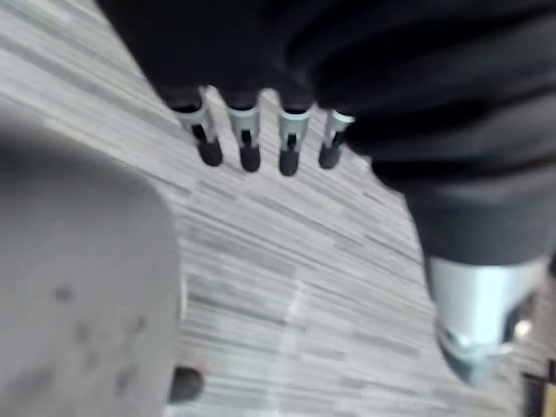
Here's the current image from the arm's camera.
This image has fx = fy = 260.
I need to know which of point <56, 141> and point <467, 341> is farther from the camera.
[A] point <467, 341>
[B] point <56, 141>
A

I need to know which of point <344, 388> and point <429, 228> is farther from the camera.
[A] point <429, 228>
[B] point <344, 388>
B

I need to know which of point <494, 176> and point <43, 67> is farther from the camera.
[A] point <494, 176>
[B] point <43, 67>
B

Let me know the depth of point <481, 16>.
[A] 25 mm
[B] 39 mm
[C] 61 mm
C

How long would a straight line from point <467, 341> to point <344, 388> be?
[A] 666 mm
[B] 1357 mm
A

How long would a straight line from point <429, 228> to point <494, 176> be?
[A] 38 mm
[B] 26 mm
A

